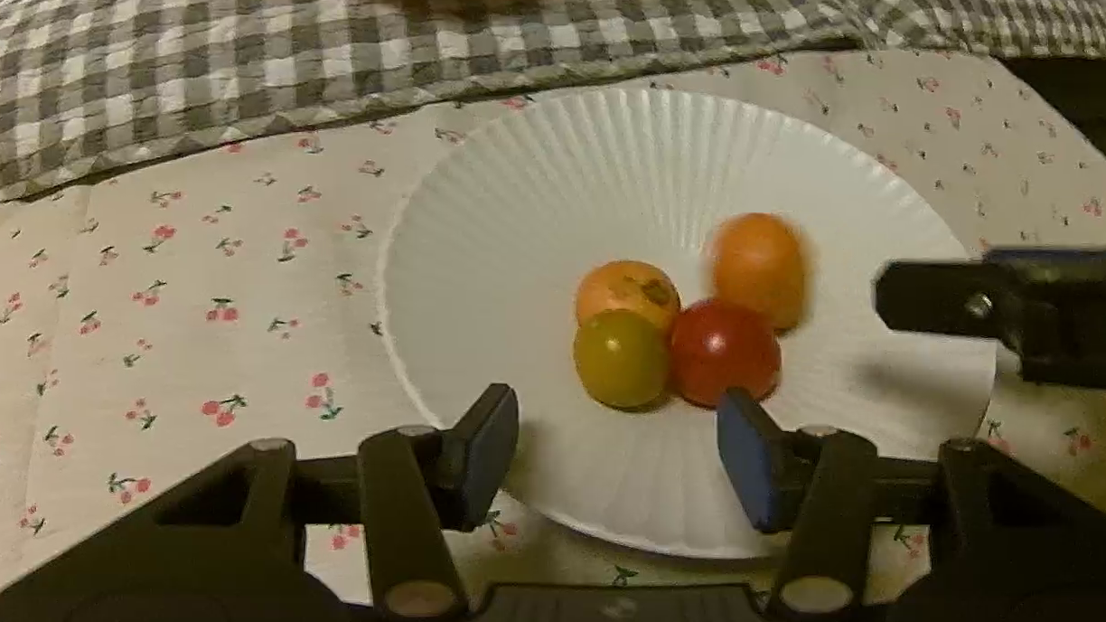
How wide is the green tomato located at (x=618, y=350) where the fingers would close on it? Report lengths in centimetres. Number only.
2.9
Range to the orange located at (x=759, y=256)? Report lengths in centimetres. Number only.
23.0
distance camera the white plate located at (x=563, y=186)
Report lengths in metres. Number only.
0.273
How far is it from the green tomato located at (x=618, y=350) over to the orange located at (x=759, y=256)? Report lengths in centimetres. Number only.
6.5
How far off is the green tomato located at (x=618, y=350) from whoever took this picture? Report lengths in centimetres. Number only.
19.8
